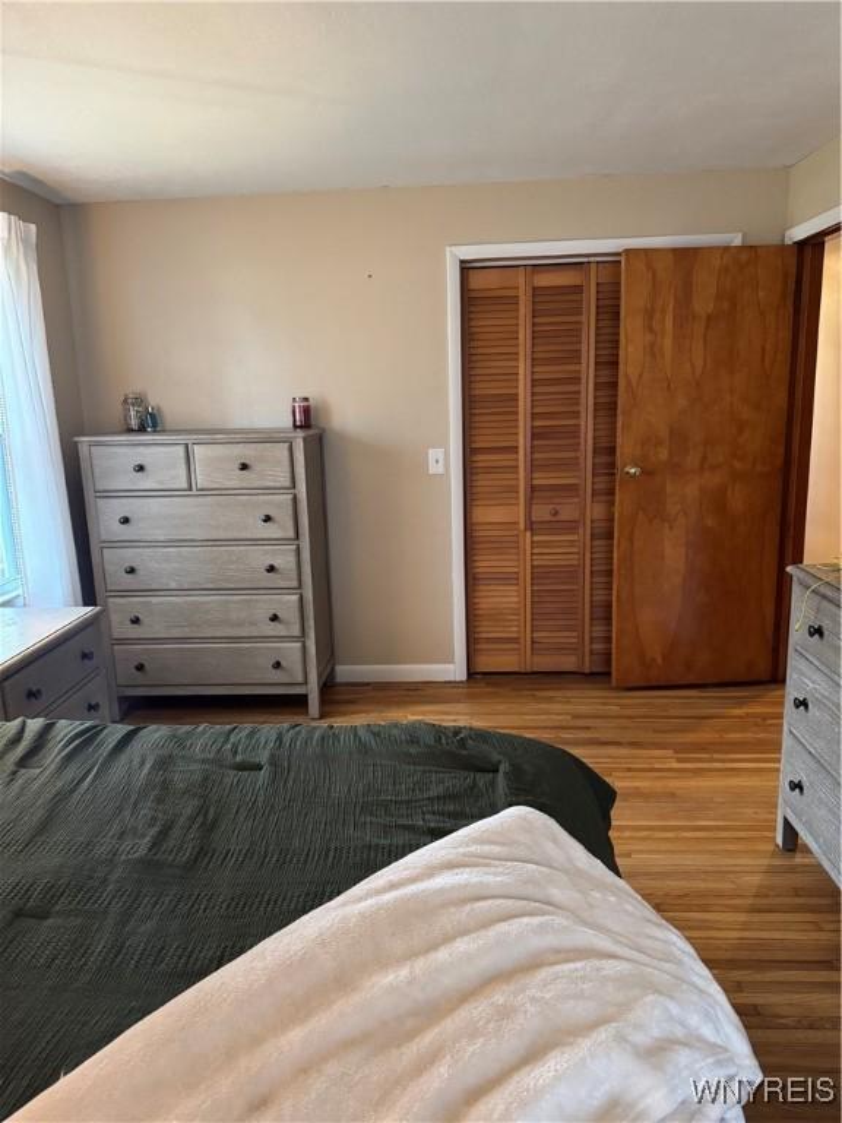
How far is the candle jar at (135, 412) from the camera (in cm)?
352.3
